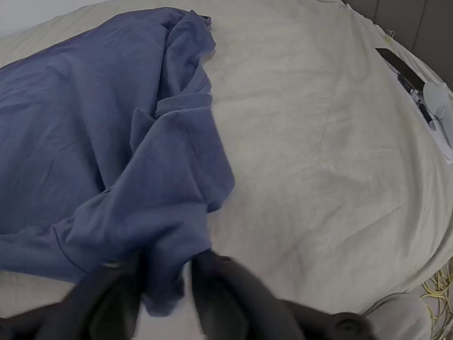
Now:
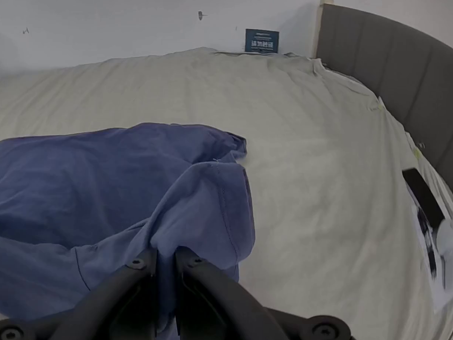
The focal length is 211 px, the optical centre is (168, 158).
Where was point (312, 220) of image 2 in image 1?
[284, 61]
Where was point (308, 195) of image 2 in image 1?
[277, 47]
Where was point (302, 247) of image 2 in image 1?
[277, 76]
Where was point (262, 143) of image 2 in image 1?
[228, 22]
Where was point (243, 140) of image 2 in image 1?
[209, 18]
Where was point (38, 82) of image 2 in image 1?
[18, 37]
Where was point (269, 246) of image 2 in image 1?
[243, 74]
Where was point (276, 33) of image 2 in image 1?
out of view
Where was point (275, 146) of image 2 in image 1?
[241, 23]
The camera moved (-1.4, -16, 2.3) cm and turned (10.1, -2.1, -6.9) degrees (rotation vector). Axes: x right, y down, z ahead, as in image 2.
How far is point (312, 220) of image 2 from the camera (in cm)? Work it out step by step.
Same point in image 1: (284, 61)
Lens distortion: too large to triangulate
Estimated depth ≈ 24.5 cm
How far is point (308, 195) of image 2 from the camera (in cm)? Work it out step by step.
Same point in image 1: (277, 47)
Lens distortion: too large to triangulate
Estimated depth ≈ 27.5 cm
